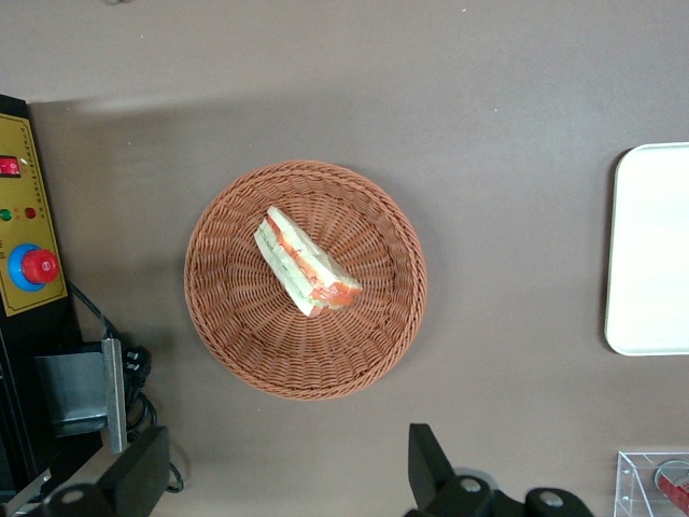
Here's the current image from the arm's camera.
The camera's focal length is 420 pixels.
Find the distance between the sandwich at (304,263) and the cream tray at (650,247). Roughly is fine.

429 mm.

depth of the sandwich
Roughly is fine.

453 mm.

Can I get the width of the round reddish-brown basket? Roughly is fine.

293 mm.

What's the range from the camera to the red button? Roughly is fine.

500 mm.

